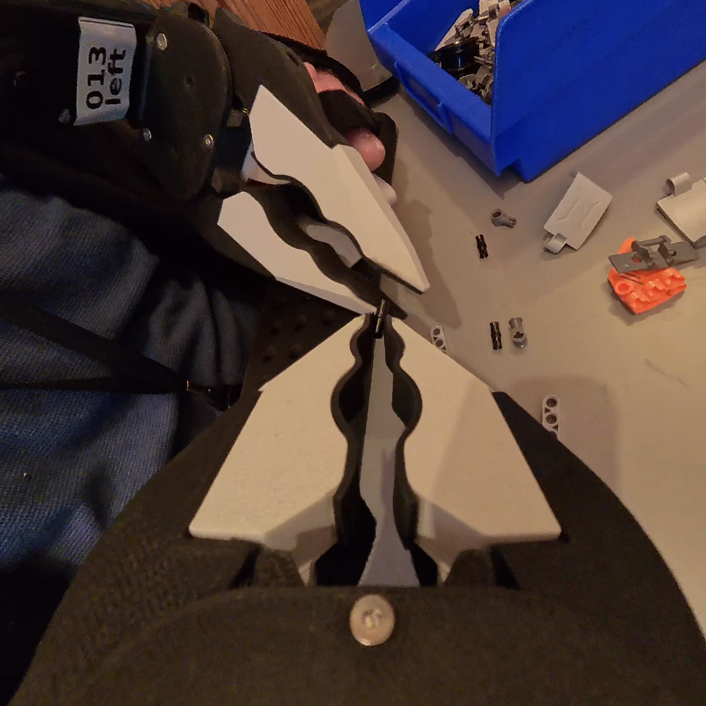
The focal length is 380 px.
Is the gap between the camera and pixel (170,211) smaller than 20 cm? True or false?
false
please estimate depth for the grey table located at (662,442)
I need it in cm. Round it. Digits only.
16
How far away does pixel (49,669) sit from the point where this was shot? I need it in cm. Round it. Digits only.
5
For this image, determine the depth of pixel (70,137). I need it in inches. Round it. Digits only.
11
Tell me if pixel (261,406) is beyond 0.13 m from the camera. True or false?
false
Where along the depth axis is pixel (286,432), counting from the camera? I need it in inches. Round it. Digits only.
3
